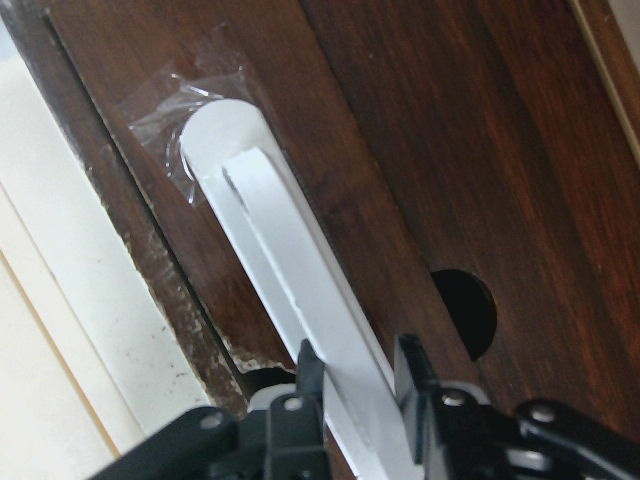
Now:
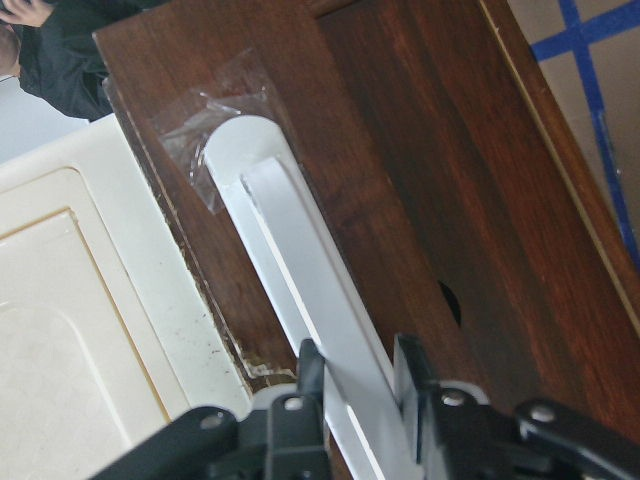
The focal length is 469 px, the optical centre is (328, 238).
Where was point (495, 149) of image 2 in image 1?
[544, 99]
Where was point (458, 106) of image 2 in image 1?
[498, 40]
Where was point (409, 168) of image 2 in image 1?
[433, 125]
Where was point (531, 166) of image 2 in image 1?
[589, 121]
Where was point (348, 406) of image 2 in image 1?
moved
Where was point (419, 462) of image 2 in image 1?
moved
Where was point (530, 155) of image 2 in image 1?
[588, 106]
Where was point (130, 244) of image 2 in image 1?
[55, 236]
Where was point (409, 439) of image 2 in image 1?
moved
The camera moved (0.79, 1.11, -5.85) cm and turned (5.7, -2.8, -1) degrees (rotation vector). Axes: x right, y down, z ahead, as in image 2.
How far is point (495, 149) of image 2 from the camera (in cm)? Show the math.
In image 1: (544, 99)
Lens distortion: small
Corrected for the turn = (544, 99) rotated by (-5.7, 2.8, 1) degrees = (569, 150)
Shift in x = 569 - 495 = 74 px
Pixels from centre = 569 - 328 = 241 px
Depth = (focal length × move right - pixels from centre × move ahead) / shift = (469 × 0.79 - 241 × (-5.85)) / 74 = (370.51 - (-1409.85)) / 74 = 1780.36 / 74 = 24.1 cm
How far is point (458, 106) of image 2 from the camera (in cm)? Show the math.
In image 1: (498, 40)
Lens distortion: small
Corrected for the turn = (498, 40) rotated by (-5.7, 2.8, 1) degrees = (521, 93)
Shift in x = 521 - 458 = 63 px
Pixels from centre = 521 - 328 = 193 px
Depth = (focal length × move right - pixels from centre × move ahead) / shift = (469 × 0.79 - 193 × (-5.85)) / 63 = (370.51 - (-1129.05)) / 63 = 1499.56 / 63 = 23.8 cm
